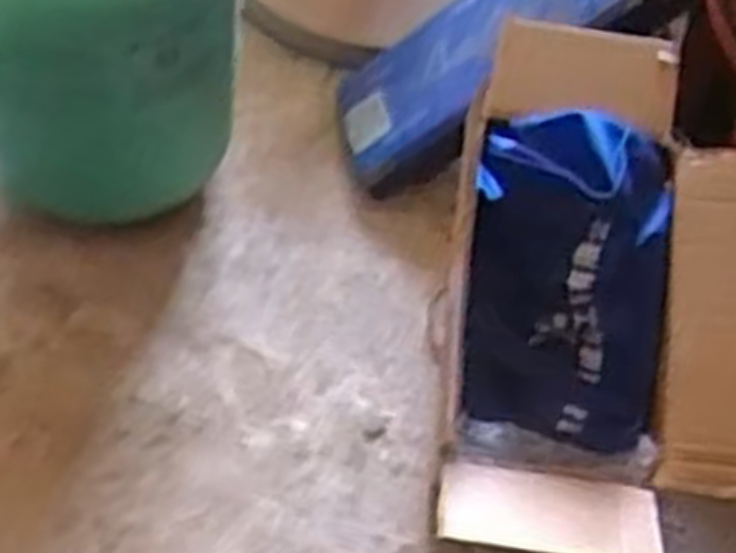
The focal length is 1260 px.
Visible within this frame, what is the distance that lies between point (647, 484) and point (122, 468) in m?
0.43

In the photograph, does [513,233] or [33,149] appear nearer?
[513,233]

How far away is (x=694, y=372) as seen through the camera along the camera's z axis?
2.826 feet

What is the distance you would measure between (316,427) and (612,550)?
33.2cm

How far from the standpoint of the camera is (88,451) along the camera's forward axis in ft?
3.42

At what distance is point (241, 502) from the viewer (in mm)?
1041

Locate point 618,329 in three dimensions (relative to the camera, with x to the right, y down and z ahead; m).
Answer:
(0.179, 0.037, 0.899)

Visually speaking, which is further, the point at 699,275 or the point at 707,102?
the point at 707,102

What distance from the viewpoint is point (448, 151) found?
118.7 cm

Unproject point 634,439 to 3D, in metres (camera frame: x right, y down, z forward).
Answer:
(0.186, 0.113, 0.882)

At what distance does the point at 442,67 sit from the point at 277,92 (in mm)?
173

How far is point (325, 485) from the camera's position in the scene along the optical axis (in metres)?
1.03

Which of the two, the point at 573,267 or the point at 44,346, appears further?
the point at 44,346

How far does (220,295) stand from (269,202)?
10.6 cm

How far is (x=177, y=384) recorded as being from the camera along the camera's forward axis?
1.06 meters

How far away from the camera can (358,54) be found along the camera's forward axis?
1.27 metres

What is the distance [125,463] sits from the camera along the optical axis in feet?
3.44

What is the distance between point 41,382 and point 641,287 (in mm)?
497

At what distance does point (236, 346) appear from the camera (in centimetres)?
110.6

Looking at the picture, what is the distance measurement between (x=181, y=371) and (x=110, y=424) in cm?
7.1

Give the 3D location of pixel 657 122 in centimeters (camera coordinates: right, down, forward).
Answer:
(21.7, -11.5, 93.1)
